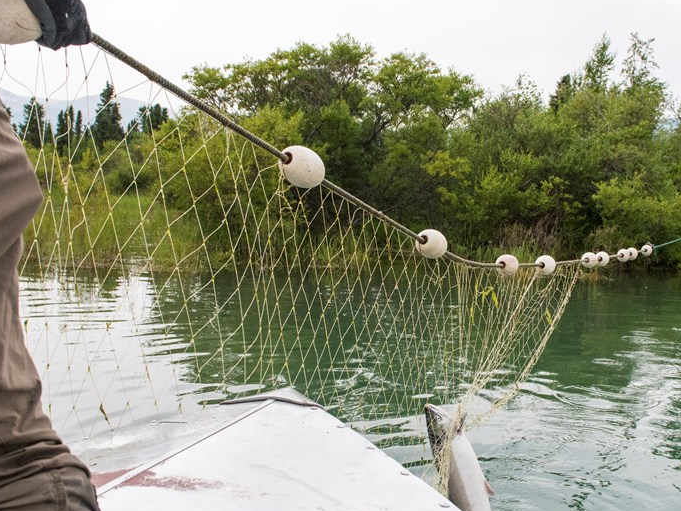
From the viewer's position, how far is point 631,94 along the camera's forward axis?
3124 cm

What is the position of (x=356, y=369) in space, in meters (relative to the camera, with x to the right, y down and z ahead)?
(0.17, 1.16, 7.67)

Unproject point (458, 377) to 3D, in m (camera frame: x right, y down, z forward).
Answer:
(1.17, 1.21, 7.40)

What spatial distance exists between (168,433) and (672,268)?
25041 mm

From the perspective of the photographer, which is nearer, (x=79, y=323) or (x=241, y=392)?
(x=241, y=392)

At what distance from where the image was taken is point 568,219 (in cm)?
2698

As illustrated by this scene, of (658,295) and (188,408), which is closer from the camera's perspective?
(188,408)

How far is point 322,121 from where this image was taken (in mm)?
27681

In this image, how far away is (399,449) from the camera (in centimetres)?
494

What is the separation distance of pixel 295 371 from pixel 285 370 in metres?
0.11

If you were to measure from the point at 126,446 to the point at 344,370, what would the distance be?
18.1 feet

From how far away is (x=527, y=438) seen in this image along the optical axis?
5288 millimetres

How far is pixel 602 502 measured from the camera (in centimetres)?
406

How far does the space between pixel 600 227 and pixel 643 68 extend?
20200 mm

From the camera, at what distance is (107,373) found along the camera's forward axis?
745 cm

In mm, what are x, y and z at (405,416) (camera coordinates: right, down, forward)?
(508, 1251, 5810)

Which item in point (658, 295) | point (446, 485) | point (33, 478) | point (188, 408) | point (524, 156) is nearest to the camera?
point (33, 478)

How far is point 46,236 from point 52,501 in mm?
16495

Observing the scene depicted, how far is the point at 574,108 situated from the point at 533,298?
22.0m

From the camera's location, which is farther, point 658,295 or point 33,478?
point 658,295

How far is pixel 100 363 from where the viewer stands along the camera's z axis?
787 cm

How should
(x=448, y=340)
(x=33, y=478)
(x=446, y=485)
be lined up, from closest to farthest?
1. (x=33, y=478)
2. (x=446, y=485)
3. (x=448, y=340)

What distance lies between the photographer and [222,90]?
1157 inches
